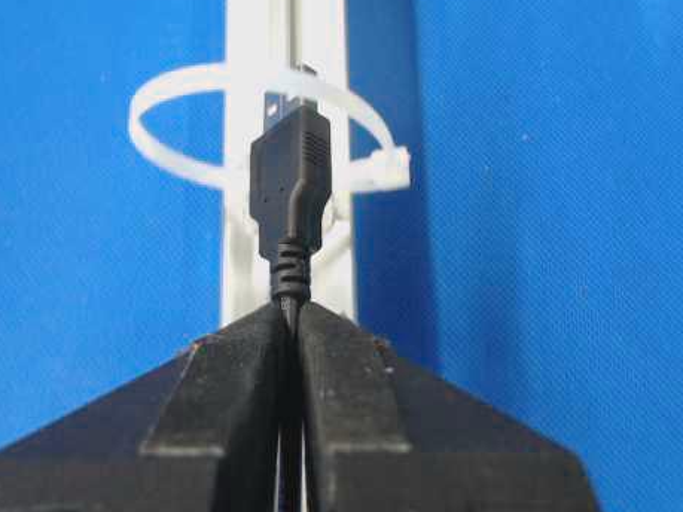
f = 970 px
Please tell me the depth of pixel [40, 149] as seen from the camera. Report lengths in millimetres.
254

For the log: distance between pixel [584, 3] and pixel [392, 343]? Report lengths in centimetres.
11.9

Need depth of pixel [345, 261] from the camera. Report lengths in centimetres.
20.9

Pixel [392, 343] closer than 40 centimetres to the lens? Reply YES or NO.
YES

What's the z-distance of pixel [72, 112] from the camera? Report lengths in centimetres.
26.0

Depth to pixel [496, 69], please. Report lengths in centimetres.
27.2

